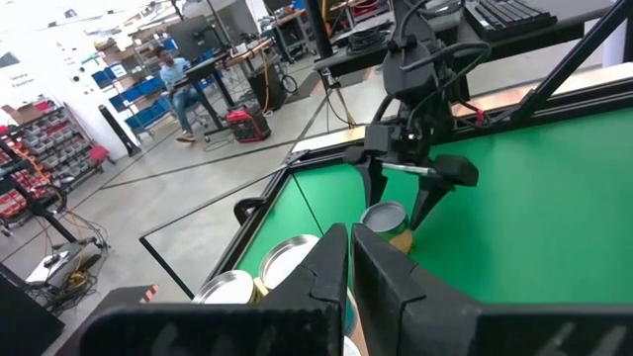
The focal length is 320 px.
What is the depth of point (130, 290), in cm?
222.8
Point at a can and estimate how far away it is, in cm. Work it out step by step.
Pixel: (383, 218)
Edge pixels: (371, 206), (411, 235)
Apparent size = √((411 - 371)² + (235 - 206)²) = 49 px
Physical size ≈ 6.8 cm
Depth = focal length × physical size / apparent size = 320 × 6.8 / 49 = 44.4 cm
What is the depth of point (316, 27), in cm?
101.7
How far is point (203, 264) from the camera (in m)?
2.177
